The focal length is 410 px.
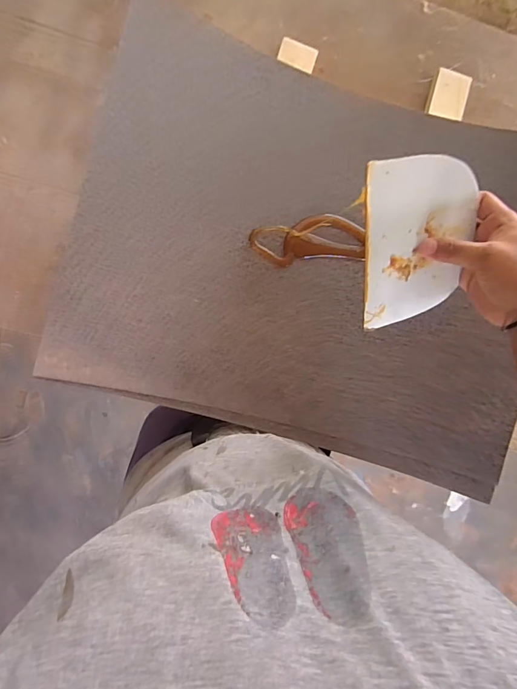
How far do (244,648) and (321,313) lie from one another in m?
0.365

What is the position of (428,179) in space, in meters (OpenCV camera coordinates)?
(0.146, -0.141, 0.347)

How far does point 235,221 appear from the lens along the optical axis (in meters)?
0.468

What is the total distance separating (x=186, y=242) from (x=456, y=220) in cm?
27.6

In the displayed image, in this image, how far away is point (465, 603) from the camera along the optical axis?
0.225 m

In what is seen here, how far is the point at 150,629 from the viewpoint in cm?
19.5

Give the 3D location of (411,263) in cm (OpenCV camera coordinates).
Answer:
(14.3, -7.6, 37.8)

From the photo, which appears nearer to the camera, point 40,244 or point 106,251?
point 106,251

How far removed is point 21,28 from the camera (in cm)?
53.1

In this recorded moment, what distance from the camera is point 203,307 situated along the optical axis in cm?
46.6

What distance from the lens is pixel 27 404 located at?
132.4 cm

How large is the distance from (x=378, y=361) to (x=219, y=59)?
38.9 centimetres

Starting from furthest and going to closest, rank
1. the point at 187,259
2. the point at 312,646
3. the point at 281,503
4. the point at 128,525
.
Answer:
the point at 187,259, the point at 281,503, the point at 128,525, the point at 312,646

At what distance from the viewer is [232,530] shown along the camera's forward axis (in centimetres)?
26.6

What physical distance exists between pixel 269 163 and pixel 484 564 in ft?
5.551

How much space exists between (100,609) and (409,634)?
0.157m

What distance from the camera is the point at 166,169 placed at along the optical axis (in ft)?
1.434

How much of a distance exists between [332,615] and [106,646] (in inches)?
4.40

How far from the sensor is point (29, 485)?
52.44 inches

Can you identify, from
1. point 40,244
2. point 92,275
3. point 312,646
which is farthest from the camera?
point 40,244

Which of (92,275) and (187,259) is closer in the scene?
(92,275)

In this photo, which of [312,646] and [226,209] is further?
[226,209]

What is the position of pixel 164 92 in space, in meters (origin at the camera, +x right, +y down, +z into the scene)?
(-0.099, -0.266, 0.429)
